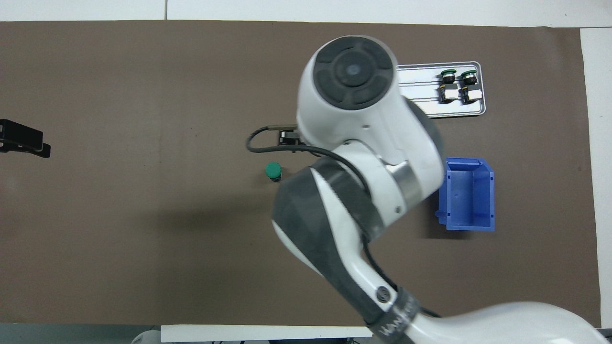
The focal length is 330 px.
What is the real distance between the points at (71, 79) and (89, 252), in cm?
46.3
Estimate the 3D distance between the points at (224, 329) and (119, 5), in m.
0.901
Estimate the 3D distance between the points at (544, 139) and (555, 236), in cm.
25.4
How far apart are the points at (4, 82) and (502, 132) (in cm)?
133.2
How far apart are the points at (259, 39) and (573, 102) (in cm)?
85.7
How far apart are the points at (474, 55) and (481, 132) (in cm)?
21.3
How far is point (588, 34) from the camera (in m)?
0.887
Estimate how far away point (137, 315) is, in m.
0.810
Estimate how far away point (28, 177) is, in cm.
84.8
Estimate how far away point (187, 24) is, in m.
0.882
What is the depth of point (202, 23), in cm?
88.3
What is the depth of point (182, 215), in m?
0.842
